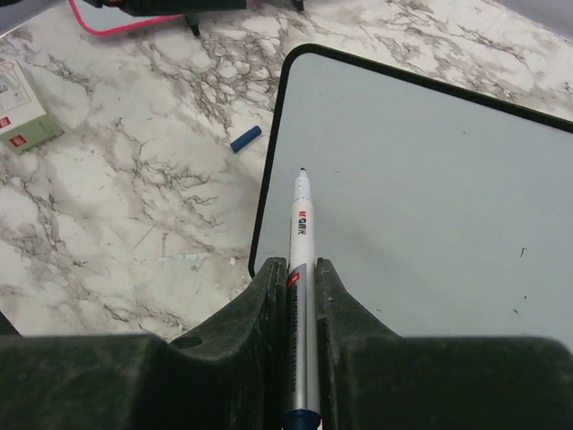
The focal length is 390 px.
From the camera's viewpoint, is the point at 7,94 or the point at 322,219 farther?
the point at 7,94

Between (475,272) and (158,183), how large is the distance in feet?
1.093

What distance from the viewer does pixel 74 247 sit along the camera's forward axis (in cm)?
41.0

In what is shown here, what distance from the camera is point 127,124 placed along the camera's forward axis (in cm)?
48.0

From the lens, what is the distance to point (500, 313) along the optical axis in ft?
0.870

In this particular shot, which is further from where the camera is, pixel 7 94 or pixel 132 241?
pixel 7 94

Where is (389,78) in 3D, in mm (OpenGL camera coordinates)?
(63, 84, -234)

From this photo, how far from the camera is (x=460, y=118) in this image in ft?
0.741

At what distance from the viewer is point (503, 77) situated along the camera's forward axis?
48.1 centimetres

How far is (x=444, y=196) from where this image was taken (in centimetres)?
24.9

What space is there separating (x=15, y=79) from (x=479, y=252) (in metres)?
0.531

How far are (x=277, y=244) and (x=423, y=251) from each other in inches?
4.66

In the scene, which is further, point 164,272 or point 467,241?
point 164,272

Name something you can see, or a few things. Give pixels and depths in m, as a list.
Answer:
- blue cap [246, 139]: 0.452 m
- small cardboard box [15, 107]: 0.455 m
- silver marker [302, 224]: 0.156 m
- black-framed whiteboard [490, 179]: 0.233 m

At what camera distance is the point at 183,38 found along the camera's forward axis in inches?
21.44

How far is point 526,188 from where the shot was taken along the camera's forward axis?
0.739ft

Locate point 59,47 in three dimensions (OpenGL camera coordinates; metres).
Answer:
(-0.307, 0.228, -0.550)

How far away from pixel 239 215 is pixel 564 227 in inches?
11.42
